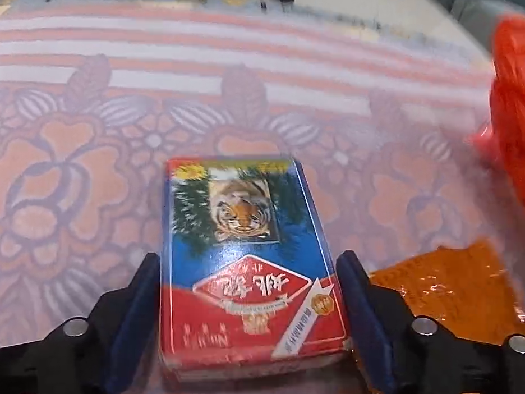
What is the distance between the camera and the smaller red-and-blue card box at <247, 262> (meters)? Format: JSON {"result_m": 0.113}
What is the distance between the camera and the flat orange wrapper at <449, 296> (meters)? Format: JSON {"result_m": 0.133}
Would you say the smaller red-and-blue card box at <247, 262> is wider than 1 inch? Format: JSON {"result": true}
